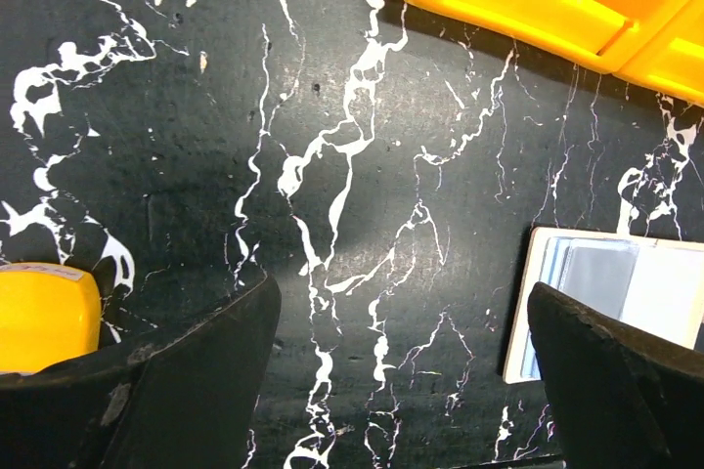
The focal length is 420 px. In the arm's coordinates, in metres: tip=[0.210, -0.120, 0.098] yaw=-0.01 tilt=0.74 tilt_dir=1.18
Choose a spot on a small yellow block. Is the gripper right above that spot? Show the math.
Small yellow block: pixel (50, 298)
Spot straight below the gripper: (351, 240)
Error right in the image ≈ -0.130 m
Error up in the image ≈ -0.012 m
Image right, in the arm's axes = (cos(yaw), sin(yaw)) = (cos(-0.01), sin(-0.01)) = (1.000, -0.010)
Image up, in the arm's axes = (-sin(yaw), cos(yaw)) = (0.010, 1.000)
Move = error right × image right + error up × image up = -0.130 × (1.000, -0.010) + (-0.012) × (0.010, 1.000) = (-0.130, -0.011) m
Target = tip + move = (0.210, -0.120) + (-0.130, -0.011) = (0.080, -0.131) m
Length of the move = √((-0.130)² + (-0.011)²) = 0.130 m
Lined up (within 0.02 m)? 0.130 ≥ 0.02, so no
